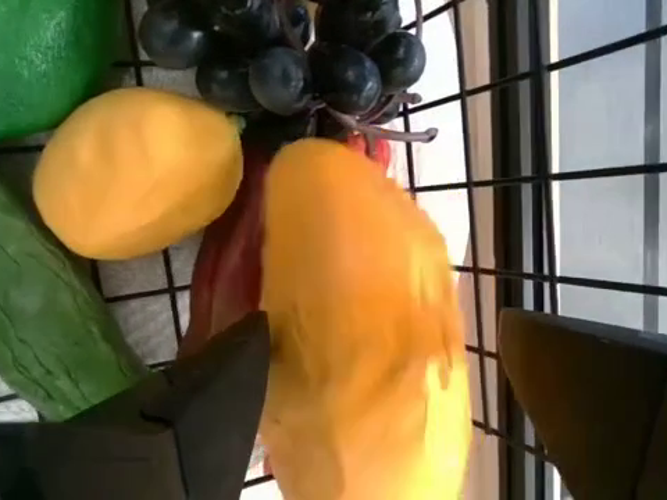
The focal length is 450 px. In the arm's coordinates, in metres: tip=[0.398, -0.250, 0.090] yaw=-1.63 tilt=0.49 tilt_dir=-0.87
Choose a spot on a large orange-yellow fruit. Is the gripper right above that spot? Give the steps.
Large orange-yellow fruit: at (364, 320)
Going straight down, the gripper lands at: (389, 328)
Offset right in the picture ~ -0.008 m
Offset up in the picture ~ 0.003 m
Picture right, in the arm's axes = (cos(yaw), sin(yaw)) = (cos(-1.63), sin(-1.63)) = (-0.059, -0.998)
Picture up, in the arm's axes = (-sin(yaw), cos(yaw)) = (0.998, -0.059)
Move = offset right * picture right + offset up * picture up = -0.008 * (-0.059, -0.998) + 0.003 * (0.998, -0.059) = (0.003, 0.008) m
New position = tip + move = (0.398, -0.250) + (0.003, 0.008) = (0.401, -0.242) m
Length of the move = sqrt(0.003**2 + 0.008**2) = 0.009 m
Lined up (within 0.02 m)? 0.009 < 0.02, so yes
